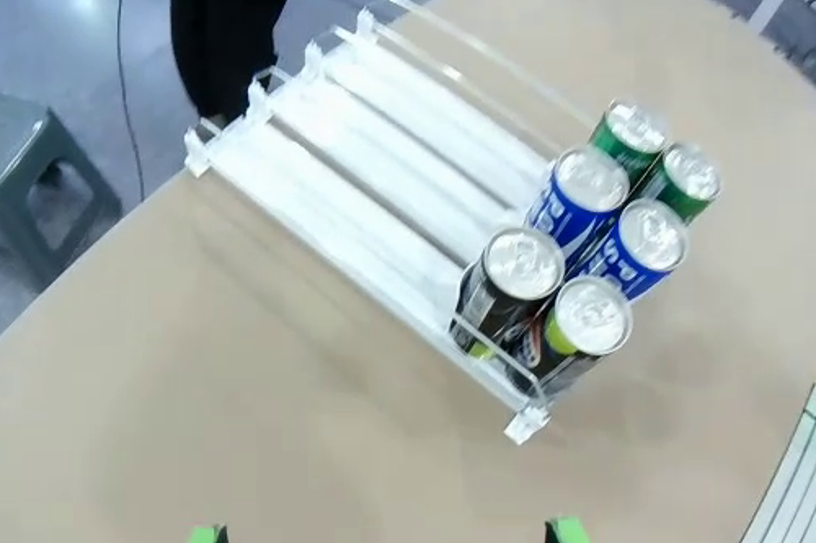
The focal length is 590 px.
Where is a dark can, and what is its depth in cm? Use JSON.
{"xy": [519, 271], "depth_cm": 35.7}
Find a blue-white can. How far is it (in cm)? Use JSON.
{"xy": [585, 194], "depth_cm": 35.8}
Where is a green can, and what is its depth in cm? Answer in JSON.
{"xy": [682, 181], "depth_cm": 37.2}
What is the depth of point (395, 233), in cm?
49.0
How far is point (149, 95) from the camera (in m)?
1.619
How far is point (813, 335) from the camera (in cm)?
51.6
